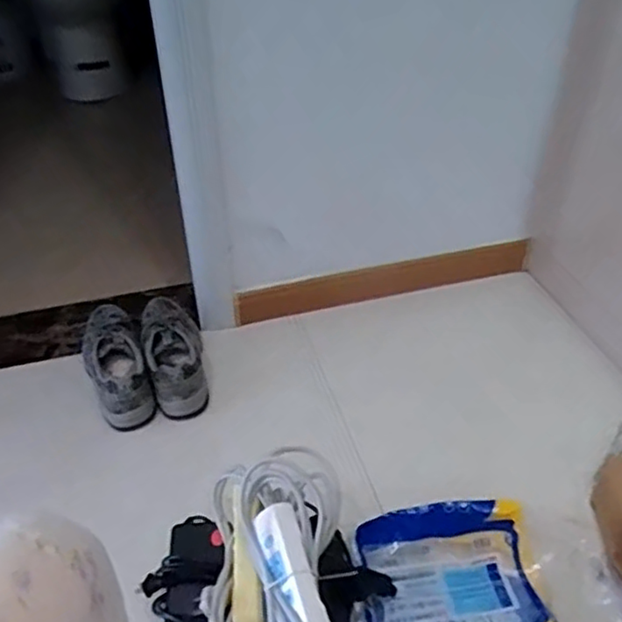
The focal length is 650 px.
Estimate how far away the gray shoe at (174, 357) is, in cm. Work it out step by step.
Edge pixels: (160, 296), (189, 417)
True span across the view ≈ 22.5 cm
Span in the image = √((189 - 160)² + (417 - 296)²) = 124 px
Distance = focal length · true span / span in the image = 650 · 22.5 / 124 = 117.9 cm
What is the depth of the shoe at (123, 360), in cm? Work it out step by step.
Edge pixels: (98, 305), (132, 429)
True span across the view ≈ 22.7 cm
Span in the image = √((132 - 98)² + (429 - 305)²) = 129 px
Distance = focal length · true span / span in the image = 650 · 22.7 / 129 = 114.4 cm
